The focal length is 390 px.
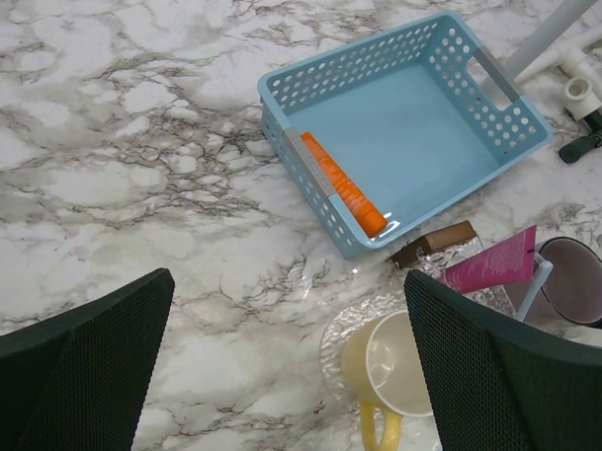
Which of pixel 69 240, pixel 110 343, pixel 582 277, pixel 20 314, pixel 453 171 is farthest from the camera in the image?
pixel 453 171

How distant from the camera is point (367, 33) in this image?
563 millimetres

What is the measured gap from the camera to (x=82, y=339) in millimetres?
91

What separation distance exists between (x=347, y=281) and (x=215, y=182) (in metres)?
0.183

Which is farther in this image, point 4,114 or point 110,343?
point 4,114

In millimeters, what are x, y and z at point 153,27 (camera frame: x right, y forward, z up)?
(-186, 489, 251)

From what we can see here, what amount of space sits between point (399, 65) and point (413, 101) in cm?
5.3

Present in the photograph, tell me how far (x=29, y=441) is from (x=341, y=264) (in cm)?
36.6

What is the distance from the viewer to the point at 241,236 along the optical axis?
1.366 feet

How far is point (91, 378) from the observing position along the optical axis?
95 mm

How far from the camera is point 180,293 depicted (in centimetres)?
38.3

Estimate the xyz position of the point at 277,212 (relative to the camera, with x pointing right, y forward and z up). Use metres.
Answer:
(-0.026, 0.434, 0.014)

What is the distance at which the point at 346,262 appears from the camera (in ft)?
1.412

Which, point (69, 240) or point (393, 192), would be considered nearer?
point (69, 240)

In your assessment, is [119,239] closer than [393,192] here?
Yes

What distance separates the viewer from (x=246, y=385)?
0.366m

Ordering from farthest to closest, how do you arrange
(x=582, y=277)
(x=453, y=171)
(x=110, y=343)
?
(x=453, y=171)
(x=582, y=277)
(x=110, y=343)

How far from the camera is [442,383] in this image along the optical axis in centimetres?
11.1

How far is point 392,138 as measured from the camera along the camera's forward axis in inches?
19.72

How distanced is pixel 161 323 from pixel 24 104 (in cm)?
40.9

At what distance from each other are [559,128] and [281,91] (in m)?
0.440

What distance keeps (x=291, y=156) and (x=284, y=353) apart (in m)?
0.203

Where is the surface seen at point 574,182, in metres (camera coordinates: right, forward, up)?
(0.392, 0.545, 0.062)
